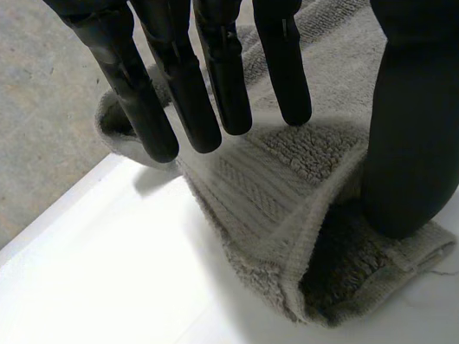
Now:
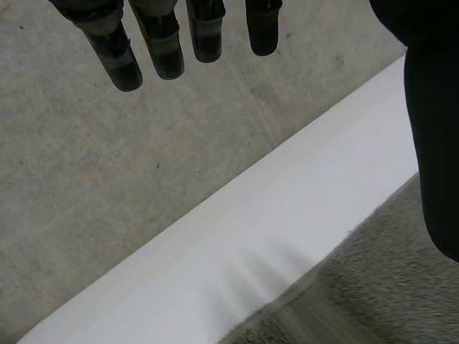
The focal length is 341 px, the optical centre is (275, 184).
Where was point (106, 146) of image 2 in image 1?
[36, 61]
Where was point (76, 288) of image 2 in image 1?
[35, 212]
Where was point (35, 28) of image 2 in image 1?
out of view
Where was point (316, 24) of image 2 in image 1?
out of view
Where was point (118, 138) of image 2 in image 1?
[47, 51]
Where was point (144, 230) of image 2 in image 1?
[95, 150]
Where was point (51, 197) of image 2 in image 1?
out of view
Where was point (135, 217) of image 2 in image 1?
[83, 137]
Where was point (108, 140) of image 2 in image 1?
[37, 55]
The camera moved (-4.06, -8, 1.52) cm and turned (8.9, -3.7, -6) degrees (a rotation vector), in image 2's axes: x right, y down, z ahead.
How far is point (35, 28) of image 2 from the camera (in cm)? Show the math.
Match in image 1: out of view, so can't triangulate
Estimated depth ≈ 49.7 cm
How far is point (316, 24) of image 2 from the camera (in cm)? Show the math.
Match in image 1: out of view, so can't triangulate
Estimated depth ≈ 67.8 cm
